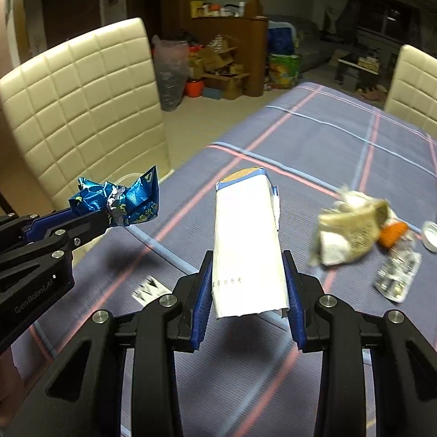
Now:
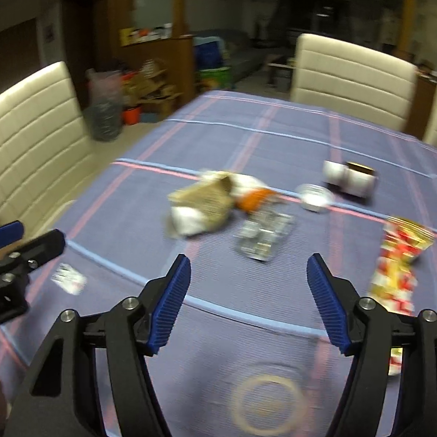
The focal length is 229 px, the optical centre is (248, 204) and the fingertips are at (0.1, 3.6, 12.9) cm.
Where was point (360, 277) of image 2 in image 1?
out of view
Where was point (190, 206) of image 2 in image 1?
[338, 233]
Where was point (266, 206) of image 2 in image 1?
[405, 243]
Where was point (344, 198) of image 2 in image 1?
out of view
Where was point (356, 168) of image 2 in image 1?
out of view
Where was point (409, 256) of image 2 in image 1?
out of view
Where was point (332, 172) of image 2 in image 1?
out of view
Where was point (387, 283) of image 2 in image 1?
out of view
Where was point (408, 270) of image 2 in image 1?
out of view
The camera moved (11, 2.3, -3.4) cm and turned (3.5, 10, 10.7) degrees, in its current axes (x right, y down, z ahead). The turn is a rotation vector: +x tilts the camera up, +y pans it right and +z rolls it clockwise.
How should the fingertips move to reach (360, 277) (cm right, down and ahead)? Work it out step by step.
Same point in image 1: out of view, so can't triangulate
Depth by eye ~ 21.0 cm
Right of the camera ~ 11.7 cm
Down from the camera ~ 7.6 cm
Offset = (right, down, depth) - fingertips = (11.7, 7.6, 21.0) - (0.1, 3.6, 12.9) = (11.6, 4.0, 8.1) cm
If I closed now, would that point be between the fingertips? no
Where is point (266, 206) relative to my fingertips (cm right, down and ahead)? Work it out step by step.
Same point in image 1: (405, 243)
Lens distortion: too large to triangulate
Depth by eye ~ 24.9 cm
Right of the camera = (x - centre x) * depth / focal length = (266 - 248) * 24.9 / 229 = 2.0 cm
Down from the camera = (y - centre y) * depth / focal length = (206 - 204) * 24.9 / 229 = 0.2 cm
Offset = (right, down, depth) - fingertips = (2.0, 0.2, 24.9) - (0.1, 3.6, 12.9) = (1.9, -3.4, 12.0) cm
If I closed now, would that point be between the fingertips? no
